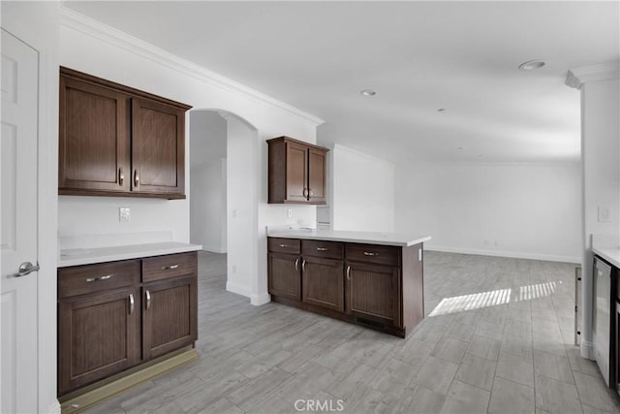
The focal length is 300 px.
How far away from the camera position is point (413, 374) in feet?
7.43

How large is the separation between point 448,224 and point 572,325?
545cm

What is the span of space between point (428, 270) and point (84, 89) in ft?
19.2

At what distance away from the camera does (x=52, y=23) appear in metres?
1.71

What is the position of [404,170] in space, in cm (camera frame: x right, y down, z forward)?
(288, -112, 923)

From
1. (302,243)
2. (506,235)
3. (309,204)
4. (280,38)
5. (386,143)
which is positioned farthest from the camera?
(506,235)

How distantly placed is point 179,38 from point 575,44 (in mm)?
3082

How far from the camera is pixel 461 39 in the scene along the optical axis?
2.30 metres

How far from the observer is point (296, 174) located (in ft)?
12.8

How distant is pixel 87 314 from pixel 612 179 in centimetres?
407

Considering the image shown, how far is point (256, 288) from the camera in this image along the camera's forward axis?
383 cm

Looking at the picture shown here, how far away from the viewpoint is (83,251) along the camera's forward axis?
2.15 metres

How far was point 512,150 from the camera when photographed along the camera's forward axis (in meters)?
6.27

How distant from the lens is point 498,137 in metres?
5.25

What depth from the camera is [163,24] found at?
2275mm

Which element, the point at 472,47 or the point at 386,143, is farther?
the point at 386,143

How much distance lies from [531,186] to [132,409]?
8740 millimetres

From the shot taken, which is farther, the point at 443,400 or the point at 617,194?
the point at 617,194

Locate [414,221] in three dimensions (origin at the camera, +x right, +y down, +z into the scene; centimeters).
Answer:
(312, 44, 907)

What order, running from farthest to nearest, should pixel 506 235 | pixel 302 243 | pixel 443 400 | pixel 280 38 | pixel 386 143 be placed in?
pixel 506 235 > pixel 386 143 > pixel 302 243 > pixel 280 38 > pixel 443 400

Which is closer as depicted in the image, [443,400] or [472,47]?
[443,400]

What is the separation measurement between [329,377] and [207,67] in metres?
2.96

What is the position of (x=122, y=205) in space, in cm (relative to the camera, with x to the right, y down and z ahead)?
(-154, -2, 249)
